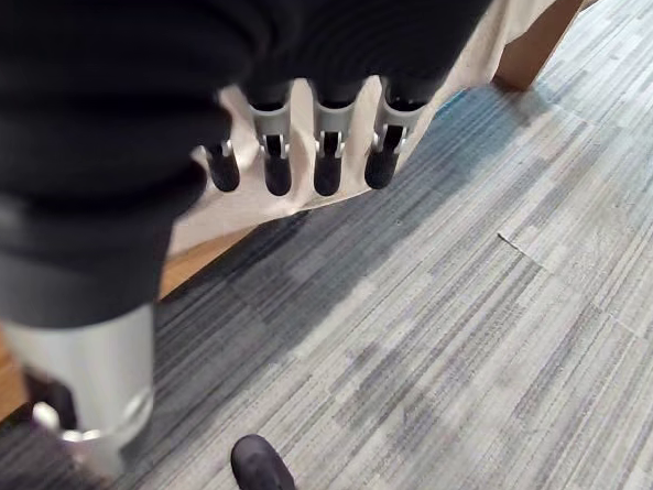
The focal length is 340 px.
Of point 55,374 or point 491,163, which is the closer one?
point 55,374

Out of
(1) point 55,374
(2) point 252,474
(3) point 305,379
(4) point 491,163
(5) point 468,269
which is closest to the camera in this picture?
(1) point 55,374

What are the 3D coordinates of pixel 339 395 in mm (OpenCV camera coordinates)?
(22, 254, 566)

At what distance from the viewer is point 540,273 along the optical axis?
71.3cm

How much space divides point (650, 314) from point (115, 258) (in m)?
0.939

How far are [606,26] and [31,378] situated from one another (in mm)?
1696

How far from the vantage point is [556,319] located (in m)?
0.666

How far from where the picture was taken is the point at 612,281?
71.9cm

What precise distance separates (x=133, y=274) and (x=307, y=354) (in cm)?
55.4

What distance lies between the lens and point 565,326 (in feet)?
2.169

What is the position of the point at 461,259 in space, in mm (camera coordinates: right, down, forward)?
(278, 30, 713)

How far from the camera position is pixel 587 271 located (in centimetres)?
72.6

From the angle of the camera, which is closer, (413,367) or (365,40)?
(365,40)

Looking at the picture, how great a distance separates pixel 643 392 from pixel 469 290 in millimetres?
344

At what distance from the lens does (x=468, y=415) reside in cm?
56.9

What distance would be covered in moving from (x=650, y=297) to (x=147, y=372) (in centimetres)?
94.5

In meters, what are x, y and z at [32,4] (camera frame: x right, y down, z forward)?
(-0.037, -0.030, 0.043)

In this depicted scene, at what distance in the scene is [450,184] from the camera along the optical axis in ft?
2.667

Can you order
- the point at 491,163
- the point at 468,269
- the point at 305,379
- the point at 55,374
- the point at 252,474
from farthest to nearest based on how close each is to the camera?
the point at 491,163, the point at 468,269, the point at 305,379, the point at 252,474, the point at 55,374

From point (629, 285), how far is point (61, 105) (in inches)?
37.28

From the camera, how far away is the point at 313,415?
549 millimetres

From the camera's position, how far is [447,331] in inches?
24.97

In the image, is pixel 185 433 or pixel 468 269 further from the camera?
pixel 468 269
